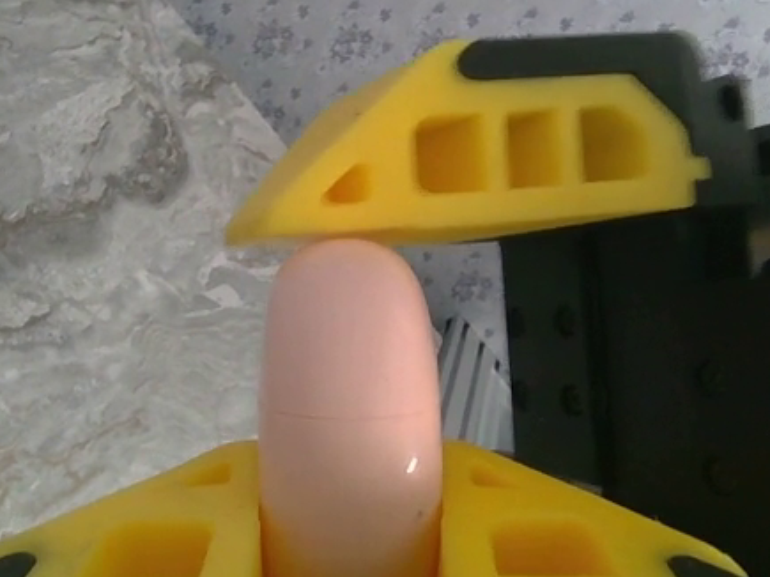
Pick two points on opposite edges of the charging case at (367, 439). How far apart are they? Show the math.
Actual size: about 1.9 cm
Endpoints: (259, 439), (441, 439)
Size in pixels = 441 - 259 = 182 px
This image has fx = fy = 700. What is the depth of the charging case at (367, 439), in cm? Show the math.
Distance = focal length * actual size / size in pixels = 700 * 1.9 / 182 = 7.3 cm
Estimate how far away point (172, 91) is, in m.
0.604
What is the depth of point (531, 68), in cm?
9.6
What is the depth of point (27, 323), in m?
0.377
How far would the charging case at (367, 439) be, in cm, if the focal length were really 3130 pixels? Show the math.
Distance = focal length * actual size / size in pixels = 3130 * 1.9 / 182 = 32.7 cm
